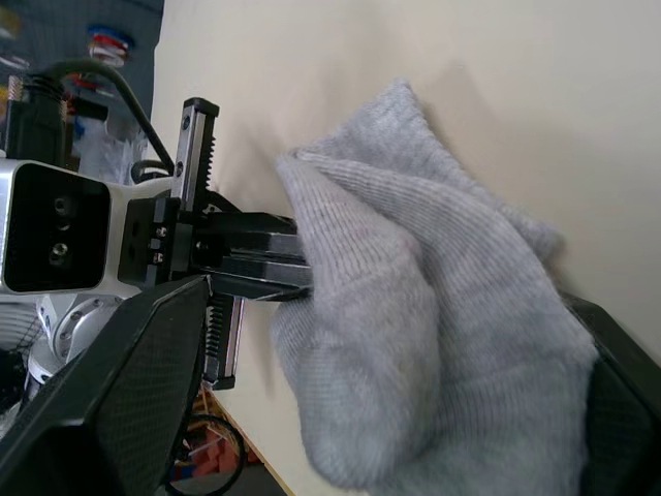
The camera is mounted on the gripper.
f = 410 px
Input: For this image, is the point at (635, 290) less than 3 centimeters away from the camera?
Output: No
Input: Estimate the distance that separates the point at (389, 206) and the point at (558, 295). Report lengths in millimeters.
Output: Roughly 39 millimeters
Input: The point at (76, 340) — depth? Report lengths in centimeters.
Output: Roughly 23.9 centimeters
